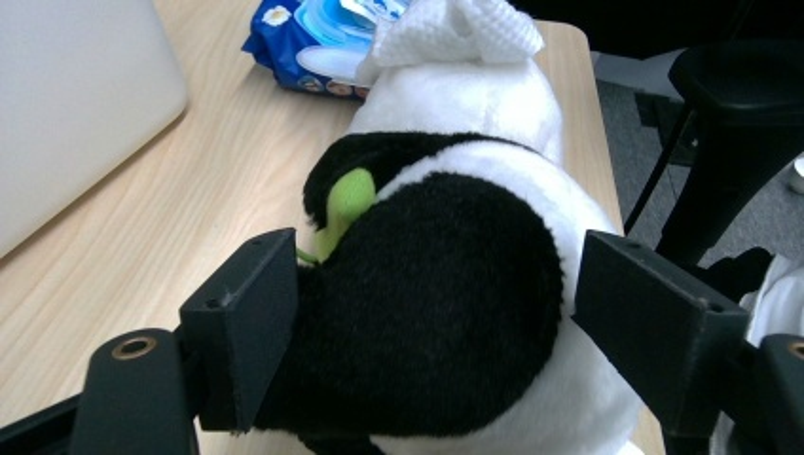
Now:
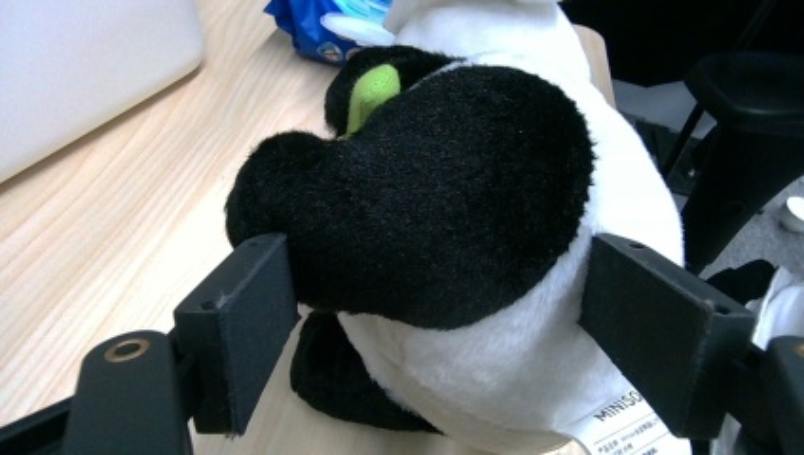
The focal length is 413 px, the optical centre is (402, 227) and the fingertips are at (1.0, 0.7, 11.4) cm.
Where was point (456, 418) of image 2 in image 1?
out of view
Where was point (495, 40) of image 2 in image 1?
[466, 104]
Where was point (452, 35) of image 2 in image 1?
[424, 100]
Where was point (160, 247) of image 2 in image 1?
[162, 303]
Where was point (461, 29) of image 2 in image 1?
[433, 94]
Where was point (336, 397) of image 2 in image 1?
[338, 450]
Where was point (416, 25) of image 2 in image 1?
[388, 85]
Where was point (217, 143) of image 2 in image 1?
[208, 189]
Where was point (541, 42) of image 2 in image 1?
[511, 103]
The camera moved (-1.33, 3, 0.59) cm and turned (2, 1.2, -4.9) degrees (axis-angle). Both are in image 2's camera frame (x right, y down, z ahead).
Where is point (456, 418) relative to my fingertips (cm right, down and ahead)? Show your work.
Match in image 1: out of view, so can't triangulate
Depth by eye ≈ 12.6 cm
Right of the camera = (x - centre x) × depth / focal length = (456 - 402) × 12.6 / 413 = 1.6 cm
Down from the camera = (y - centre y) × depth / focal length = (418 - 227) × 12.6 / 413 = 5.8 cm
Offset = (right, down, depth) - fingertips = (1.6, 5.8, 12.6) - (1.0, 0.7, 11.4) = (0.6, 5.1, 1.2) cm
Between the fingers? no
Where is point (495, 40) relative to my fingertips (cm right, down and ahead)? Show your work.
Match in image 1: (466, 104)
Lens distortion: small
Corrected for the turn = (466, 104) rotated by (-2, -1.2, 4.9) degrees = (466, 125)
Shift in y = 125 - 40 = 85 px
Pixels from centre = 125 - 227 = -102 px
Depth = (focal length × move down - pixels from centre × move ahead) / shift = (413 × 3 - (-102) × 0.59) / 85 = (1239 - (-60.18)) / 85 = 1299.18 / 85 = 15.3 cm
Right of the camera = (x - centre x) × depth / focal length = (495 - 402) × 15.3 / 413 = 3.4 cm
Down from the camera = (y - centre y) × depth / focal length = (40 - 227) × 15.3 / 413 = -6.9 cm
Offset = (right, down, depth) - fingertips = (3.4, -6.9, 15.3) - (1.0, 0.7, 11.4) = (2.4, -7.6, 3.9) cm
Between the fingers? no
